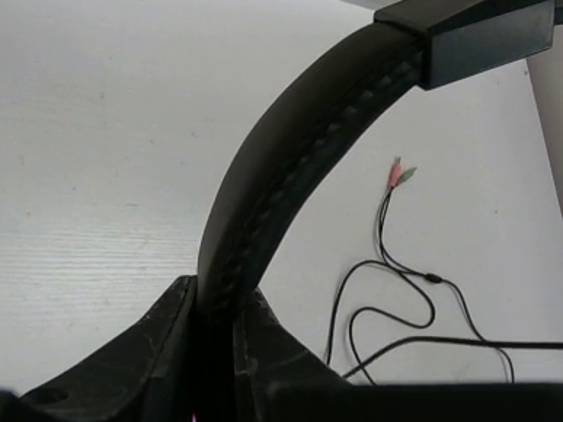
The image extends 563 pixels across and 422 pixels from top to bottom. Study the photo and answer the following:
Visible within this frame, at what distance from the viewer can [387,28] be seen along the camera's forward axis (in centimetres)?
11.0

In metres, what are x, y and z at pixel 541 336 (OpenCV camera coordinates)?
(0.357, 0.174, 0.795)

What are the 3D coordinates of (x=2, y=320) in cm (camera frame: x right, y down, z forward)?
(-20.9, 8.2, 41.0)

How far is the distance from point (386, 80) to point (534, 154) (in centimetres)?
87.8

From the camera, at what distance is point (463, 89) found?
0.826 meters

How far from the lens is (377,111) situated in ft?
0.349

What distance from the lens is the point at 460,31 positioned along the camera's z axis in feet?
0.340

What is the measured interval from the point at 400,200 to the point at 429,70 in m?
0.600

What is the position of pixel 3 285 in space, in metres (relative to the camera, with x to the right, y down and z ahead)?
(-0.211, 0.057, 0.416)

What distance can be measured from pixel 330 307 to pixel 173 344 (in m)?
0.504

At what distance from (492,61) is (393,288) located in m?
0.559

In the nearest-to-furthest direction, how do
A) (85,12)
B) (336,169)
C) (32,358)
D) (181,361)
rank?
(181,361) < (32,358) < (85,12) < (336,169)

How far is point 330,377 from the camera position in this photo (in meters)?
0.085

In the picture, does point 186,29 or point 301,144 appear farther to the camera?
point 186,29

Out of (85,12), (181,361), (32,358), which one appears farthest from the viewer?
(85,12)

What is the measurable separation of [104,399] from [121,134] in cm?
45.7

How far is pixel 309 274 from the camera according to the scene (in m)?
0.587

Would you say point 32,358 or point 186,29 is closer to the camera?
point 32,358

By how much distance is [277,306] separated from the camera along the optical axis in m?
0.554

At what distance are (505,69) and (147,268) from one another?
2.238 feet

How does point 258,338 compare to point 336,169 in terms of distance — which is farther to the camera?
point 336,169

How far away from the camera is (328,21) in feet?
2.281

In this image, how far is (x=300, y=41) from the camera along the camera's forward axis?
659 mm
